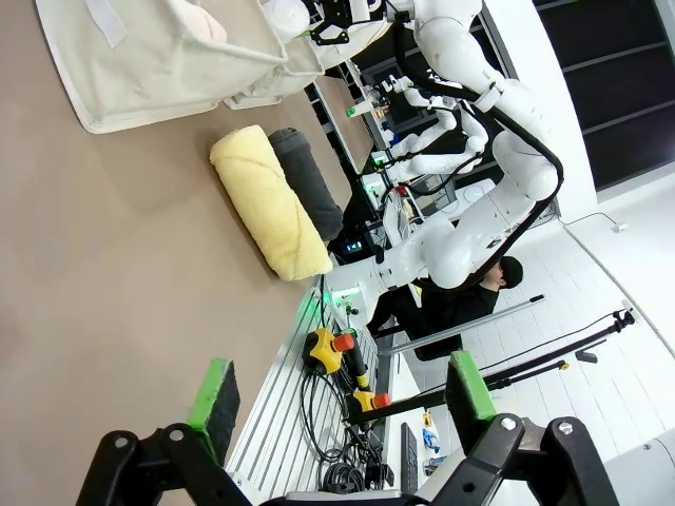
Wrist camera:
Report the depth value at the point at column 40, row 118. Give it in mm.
233 millimetres
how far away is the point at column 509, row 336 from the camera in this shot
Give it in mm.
3051 millimetres
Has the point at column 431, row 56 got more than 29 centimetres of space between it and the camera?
Yes
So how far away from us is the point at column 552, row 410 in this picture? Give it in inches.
89.6 inches
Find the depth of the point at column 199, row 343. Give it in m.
0.341 metres
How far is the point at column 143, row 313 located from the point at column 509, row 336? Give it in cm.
328.6 centimetres
